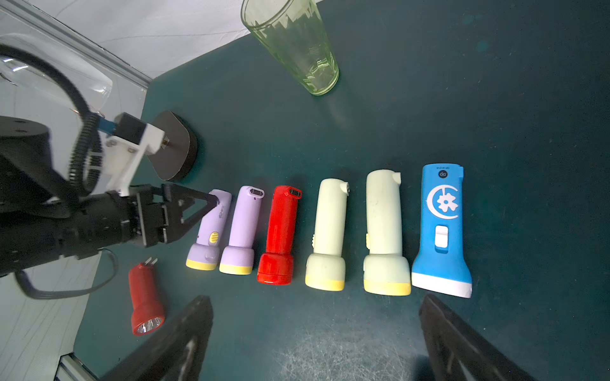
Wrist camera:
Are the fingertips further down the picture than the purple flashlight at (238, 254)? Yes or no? yes
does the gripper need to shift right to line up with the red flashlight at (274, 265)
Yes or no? no
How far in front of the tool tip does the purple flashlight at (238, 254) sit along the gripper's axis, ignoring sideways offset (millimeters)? approximately 172 mm
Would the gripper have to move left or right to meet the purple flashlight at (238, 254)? left
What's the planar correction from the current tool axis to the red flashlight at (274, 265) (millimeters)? 48 mm left, 118 mm down
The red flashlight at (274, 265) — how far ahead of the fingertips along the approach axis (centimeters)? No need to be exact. approximately 14 cm
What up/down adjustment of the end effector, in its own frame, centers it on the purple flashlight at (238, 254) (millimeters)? 132 mm down
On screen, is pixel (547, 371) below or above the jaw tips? below
